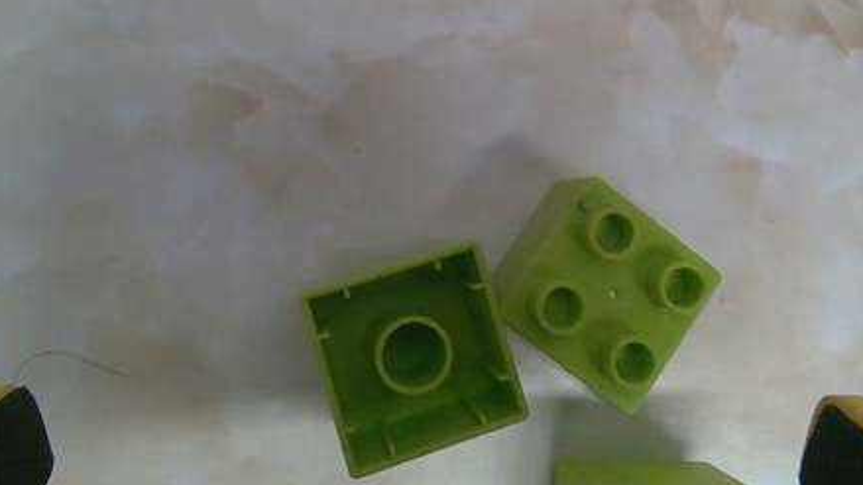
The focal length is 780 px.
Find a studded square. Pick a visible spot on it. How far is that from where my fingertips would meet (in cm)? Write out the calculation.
Where the fingertips would meet: pixel (422, 429), depth ≈ 9.4 cm
Studded square: pixel (608, 293), depth ≈ 13.9 cm
Forward = object depth - fingertip depth = 13.9 - 9.4 = 4.5 cm
Right of the fingertips ≈ 3.4 cm
Down from the fingertips ≈ -0.8 cm
Straight-line distance = √(forward² + right² + down²) = √(4.5² + 3.4² + (-0.8)²) = 5.7 cm
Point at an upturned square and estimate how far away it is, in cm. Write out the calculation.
Location: (413, 356)
Edges: (387, 269), (441, 446)
Apparent span = √((441 - 387)² + (446 - 269)²) = 185 px
Physical span ≈ 3.1 cm
Depth = focal length × physical span / apparent span = 780 × 3.1 / 185 = 13.1 cm
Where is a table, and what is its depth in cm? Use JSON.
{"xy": [154, 24], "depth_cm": 15.1}
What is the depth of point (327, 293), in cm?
12.8
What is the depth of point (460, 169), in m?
0.157
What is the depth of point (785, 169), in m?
0.167
